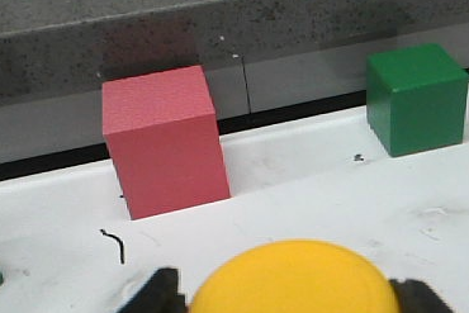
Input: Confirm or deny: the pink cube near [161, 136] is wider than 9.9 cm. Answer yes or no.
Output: no
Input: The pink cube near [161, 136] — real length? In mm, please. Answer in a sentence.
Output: From one end to the other, the pink cube near [161, 136] is roughly 81 mm.
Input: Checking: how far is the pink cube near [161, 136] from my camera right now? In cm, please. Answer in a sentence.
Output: Measured from the camera, the pink cube near [161, 136] is 33.1 cm away.
